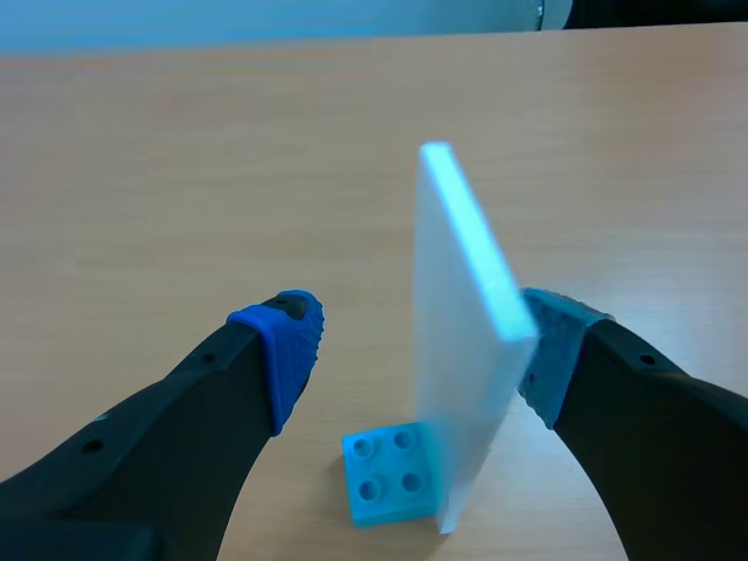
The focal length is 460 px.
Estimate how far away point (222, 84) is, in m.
0.388
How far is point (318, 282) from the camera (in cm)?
25.3
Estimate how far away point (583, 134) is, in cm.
32.5
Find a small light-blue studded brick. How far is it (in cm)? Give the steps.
Position in the image: (386, 473)
Opposite edges: (385, 427), (399, 522)
Apparent size = √((399 - 385)² + (522 - 427)²) = 96 px
Physical size ≈ 3.4 cm
Depth = focal length × physical size / apparent size = 460 × 3.4 / 96 = 16.3 cm
